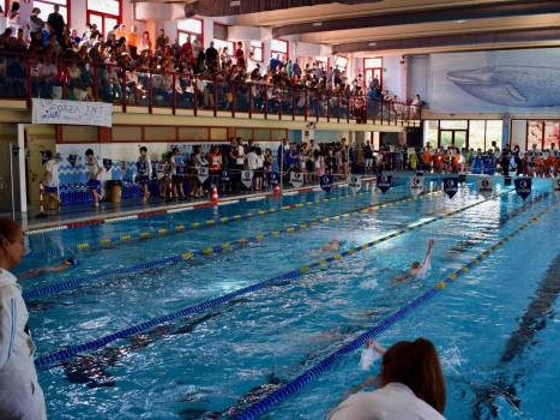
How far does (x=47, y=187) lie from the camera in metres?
14.0

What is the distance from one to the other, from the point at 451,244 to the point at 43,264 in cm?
672

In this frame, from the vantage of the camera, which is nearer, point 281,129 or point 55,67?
point 55,67

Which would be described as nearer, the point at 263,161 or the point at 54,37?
the point at 54,37

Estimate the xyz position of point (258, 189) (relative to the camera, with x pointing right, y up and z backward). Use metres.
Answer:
(-0.65, 0.63, -19.75)

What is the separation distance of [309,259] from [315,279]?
1.16m

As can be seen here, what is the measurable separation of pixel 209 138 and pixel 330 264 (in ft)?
41.5

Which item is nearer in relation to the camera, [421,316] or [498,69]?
[421,316]

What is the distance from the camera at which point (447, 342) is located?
6.32 metres

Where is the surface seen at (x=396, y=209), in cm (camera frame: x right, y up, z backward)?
(292, 2, -1641)

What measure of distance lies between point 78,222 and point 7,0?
7696mm

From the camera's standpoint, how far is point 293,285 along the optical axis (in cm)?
851

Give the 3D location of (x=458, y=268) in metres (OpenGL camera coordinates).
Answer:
(2.60, -0.85, -9.51)

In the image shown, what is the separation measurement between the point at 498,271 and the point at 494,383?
13.9 ft

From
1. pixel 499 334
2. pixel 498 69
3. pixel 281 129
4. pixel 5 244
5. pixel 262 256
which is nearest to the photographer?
pixel 5 244

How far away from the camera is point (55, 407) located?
4.90 meters

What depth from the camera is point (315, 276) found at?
29.4 ft

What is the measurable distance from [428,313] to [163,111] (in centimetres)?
1125

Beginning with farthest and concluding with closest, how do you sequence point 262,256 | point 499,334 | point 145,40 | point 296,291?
1. point 145,40
2. point 262,256
3. point 296,291
4. point 499,334

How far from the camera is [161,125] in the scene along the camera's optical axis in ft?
61.0

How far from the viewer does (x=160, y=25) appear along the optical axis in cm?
2152

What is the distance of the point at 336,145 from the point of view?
25.9 metres

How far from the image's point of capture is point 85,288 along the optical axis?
830 cm
